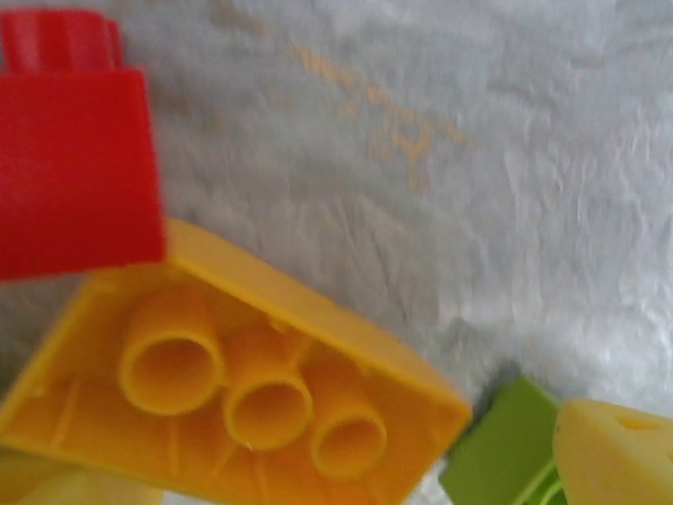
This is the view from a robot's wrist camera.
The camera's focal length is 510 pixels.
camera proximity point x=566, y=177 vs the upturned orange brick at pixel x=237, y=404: upturned orange brick at pixel x=237, y=404
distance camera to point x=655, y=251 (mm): 120
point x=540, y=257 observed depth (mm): 110
